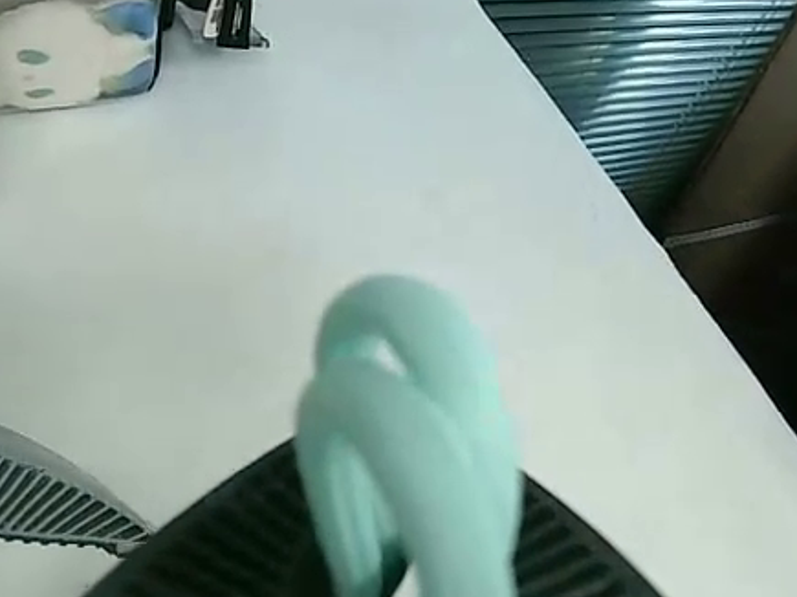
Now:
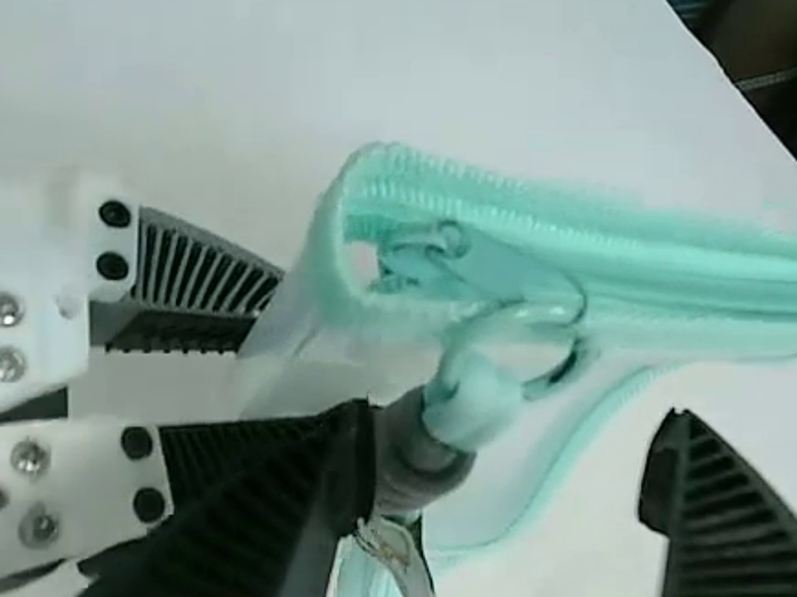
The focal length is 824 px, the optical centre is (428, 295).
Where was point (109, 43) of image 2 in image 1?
[163, 250]
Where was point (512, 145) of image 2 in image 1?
[487, 332]
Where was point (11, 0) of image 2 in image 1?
[88, 216]
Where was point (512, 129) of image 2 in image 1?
[488, 318]
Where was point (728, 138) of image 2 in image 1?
[674, 324]
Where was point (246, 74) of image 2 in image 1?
[271, 274]
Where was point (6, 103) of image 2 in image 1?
[80, 304]
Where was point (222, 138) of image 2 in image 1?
[249, 330]
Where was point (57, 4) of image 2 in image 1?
[124, 218]
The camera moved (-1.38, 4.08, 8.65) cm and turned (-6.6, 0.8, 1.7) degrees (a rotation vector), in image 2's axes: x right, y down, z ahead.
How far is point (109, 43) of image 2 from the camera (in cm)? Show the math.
Match in image 1: (163, 250)
Lens distortion: small
Corrected for the turn = (163, 250) rotated by (6.6, -0.8, -1.7) degrees = (144, 162)
Disparity in y = 162 - 43 = 119 px
Pixels from centre = 162 - 295 = -133 px
Depth = (focal length * move down - pixels from centre * move ahead) / disparity = (824 * 4.08 - (-133) * 8.65) / 119 = (3361.92 - (-1150.45)) / 119 = 4512.37 / 119 = 37.9 cm
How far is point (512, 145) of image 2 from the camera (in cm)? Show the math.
Match in image 1: (487, 332)
Lens distortion: small
Corrected for the turn = (487, 332) rotated by (6.6, -0.8, -1.7) degrees = (475, 235)
Disparity in y = 235 - 145 = 90 px
Pixels from centre = 235 - 295 = -60 px
Depth = (focal length * move down - pixels from centre * move ahead) / disparity = (824 * 4.08 - (-60) * 8.65) / 90 = (3361.92 - (-519)) / 90 = 3880.92 / 90 = 43.1 cm
